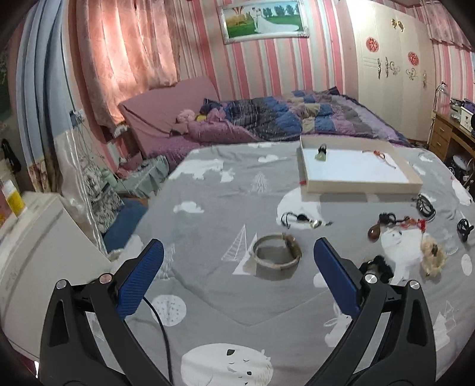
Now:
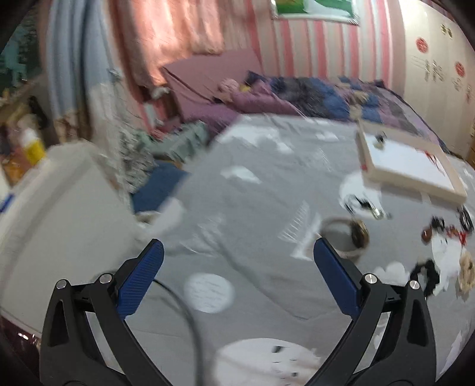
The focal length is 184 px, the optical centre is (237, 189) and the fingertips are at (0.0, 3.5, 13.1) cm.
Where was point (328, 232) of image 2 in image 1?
[265, 249]
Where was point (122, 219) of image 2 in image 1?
[96, 257]
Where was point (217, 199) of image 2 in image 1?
[169, 232]
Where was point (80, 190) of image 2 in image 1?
[59, 234]
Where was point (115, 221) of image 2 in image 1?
[91, 259]
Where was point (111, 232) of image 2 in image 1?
[88, 268]
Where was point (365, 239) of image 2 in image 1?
[296, 251]
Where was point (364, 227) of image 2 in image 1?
[294, 241]
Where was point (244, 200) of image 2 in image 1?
[191, 230]
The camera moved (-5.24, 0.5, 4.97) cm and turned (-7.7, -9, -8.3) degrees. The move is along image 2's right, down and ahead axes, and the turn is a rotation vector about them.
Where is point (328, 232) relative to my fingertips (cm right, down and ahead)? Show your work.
Same point in image 1: (265, 249)
Lens distortion: too large to triangulate
Depth by eye ~ 23.8 cm
Right of the camera ~ 13.1 cm
Down from the camera ~ 6.2 cm
Offset = (right, down, depth) - fingertips = (13.1, 6.2, 23.8) - (0.0, 3.5, 13.1) = (13.1, 2.7, 10.7) cm
Would closing now pinch that exact spot? no
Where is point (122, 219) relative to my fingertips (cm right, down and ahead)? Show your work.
Same point in image 1: (96, 257)
Lens distortion: too large to triangulate
Depth by eye ~ 24.3 cm
Right of the camera ~ -17.8 cm
Down from the camera ~ 4.6 cm
Offset = (right, down, depth) - fingertips = (-17.8, 4.6, 24.3) - (0.0, 3.5, 13.1) = (-17.8, 1.1, 11.2) cm
Would closing now pinch that exact spot? no
